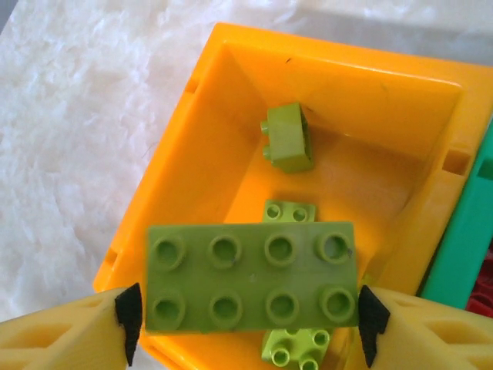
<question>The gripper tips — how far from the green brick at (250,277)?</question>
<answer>About 11 mm from the green brick at (250,277).</answer>
